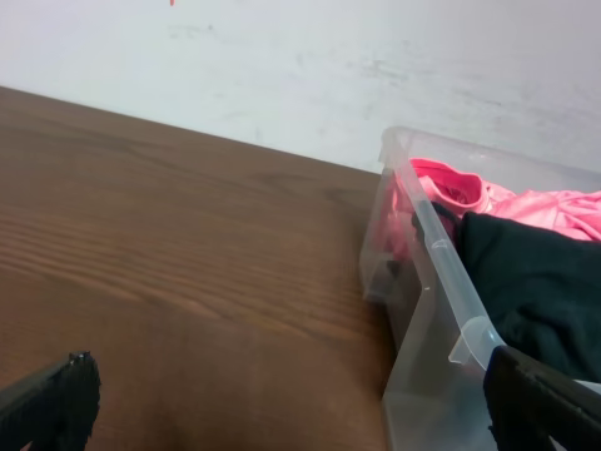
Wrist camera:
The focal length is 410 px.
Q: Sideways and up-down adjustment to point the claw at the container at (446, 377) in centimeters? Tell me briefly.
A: 8.4 centimetres right and 8.7 centimetres down, then it's aligned.
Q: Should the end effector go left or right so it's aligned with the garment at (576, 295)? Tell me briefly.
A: My answer: right.
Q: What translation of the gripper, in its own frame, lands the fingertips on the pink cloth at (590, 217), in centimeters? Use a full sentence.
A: Move the gripper 24.2 centimetres right, 6.0 centimetres down and 21.7 centimetres forward.
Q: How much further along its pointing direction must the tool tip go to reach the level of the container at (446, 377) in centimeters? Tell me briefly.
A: 8.1 centimetres along the approach axis.
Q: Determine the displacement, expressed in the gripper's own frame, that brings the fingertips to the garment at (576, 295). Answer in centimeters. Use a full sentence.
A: The gripper should go 15.5 centimetres right, 5.3 centimetres down and 10.4 centimetres forward.
